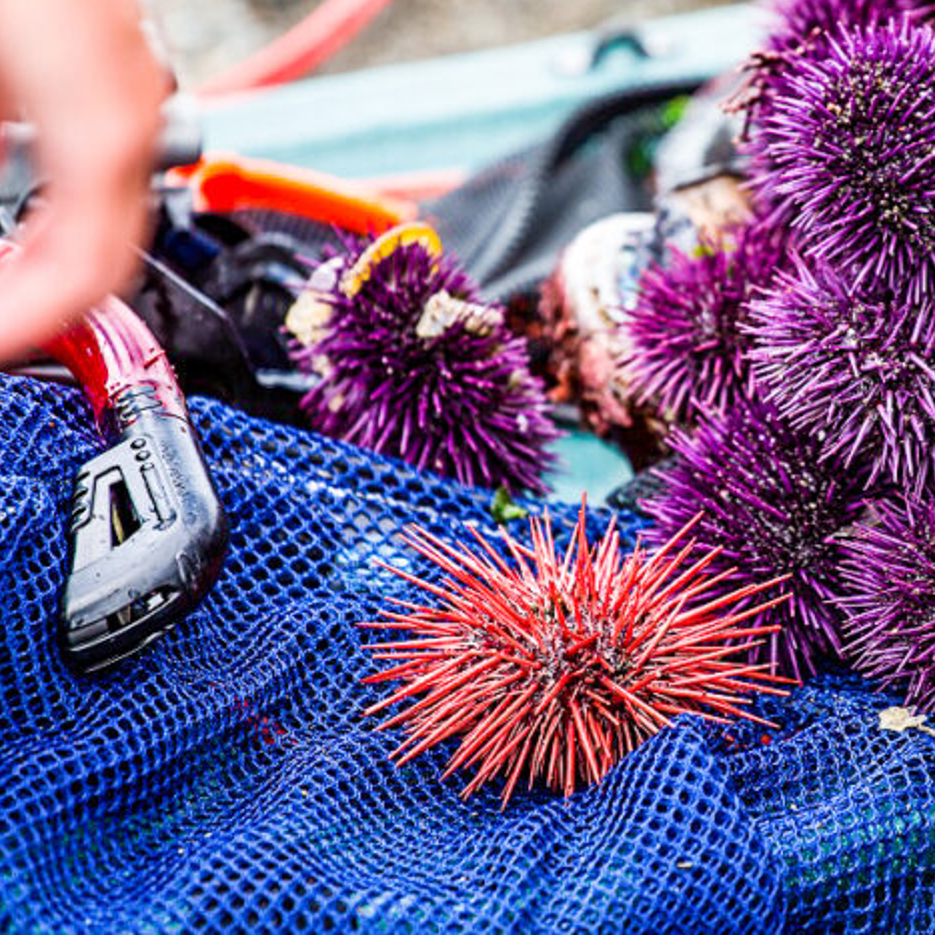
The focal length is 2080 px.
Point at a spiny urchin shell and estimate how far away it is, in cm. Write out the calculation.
Location: (561, 655)
Edge pixels: (365, 679), (769, 631)
Apparent size = √((769 - 365)² + (679 - 631)²) = 407 px
Real size ≈ 11.3 cm
Distance = focal length · real size / apparent size = 2080 · 11.3 / 407 = 57.7 cm
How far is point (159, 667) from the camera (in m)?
0.587
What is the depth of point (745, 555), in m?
0.629
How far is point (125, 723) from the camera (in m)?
0.562
